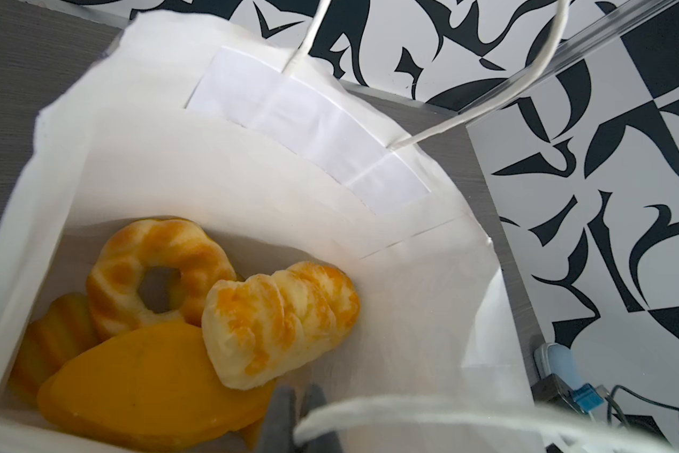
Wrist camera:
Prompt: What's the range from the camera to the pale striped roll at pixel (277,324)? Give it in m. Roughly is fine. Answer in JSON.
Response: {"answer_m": 0.21}

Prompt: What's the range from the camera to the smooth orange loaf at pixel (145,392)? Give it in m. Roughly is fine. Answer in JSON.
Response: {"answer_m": 0.20}

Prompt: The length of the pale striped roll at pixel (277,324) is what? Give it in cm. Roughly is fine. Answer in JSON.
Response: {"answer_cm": 10}

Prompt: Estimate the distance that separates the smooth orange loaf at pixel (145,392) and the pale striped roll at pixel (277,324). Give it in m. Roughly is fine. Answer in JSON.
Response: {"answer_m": 0.08}

